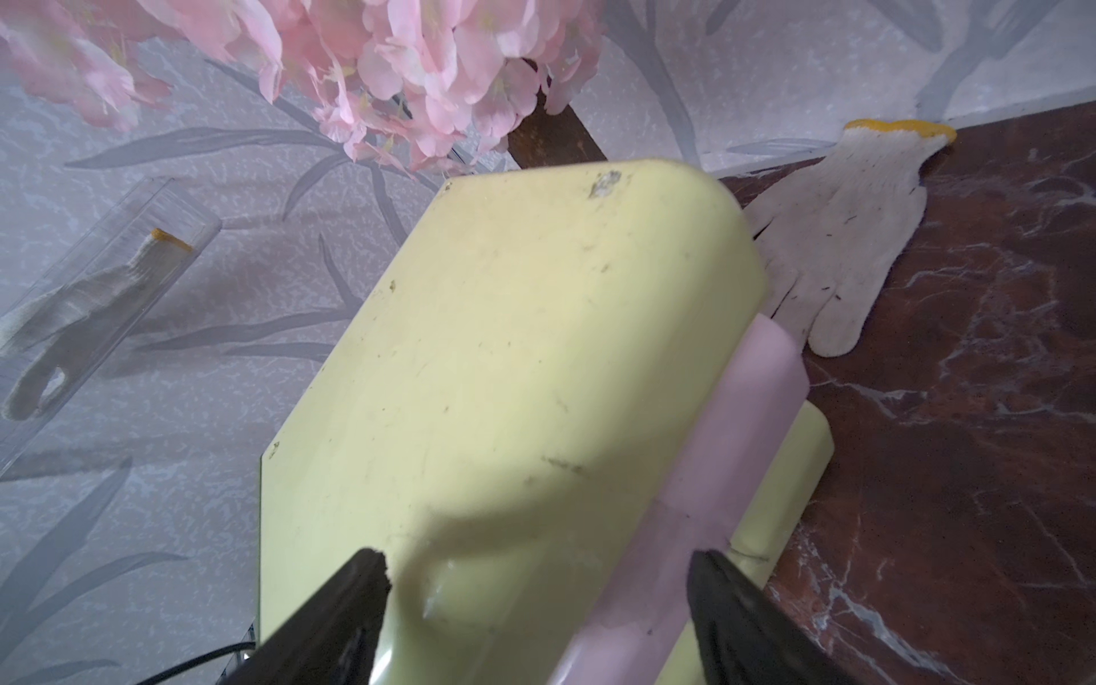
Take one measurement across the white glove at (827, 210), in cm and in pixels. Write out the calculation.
True size ≈ 12.2 cm
Edge pixels: (775, 183), (901, 250)
Size in pixels = sqrt((901 - 775)^2 + (250 - 183)^2) = 143 px
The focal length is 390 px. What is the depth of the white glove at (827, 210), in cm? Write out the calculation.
Distance = focal length * true size / size in pixels = 390 * 12.2 / 143 = 33.3 cm
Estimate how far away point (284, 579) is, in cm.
14.7
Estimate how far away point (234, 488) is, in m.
0.545
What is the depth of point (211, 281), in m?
0.506
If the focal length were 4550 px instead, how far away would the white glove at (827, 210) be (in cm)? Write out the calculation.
Distance = focal length * true size / size in pixels = 4550 * 12.2 / 143 = 388.2 cm
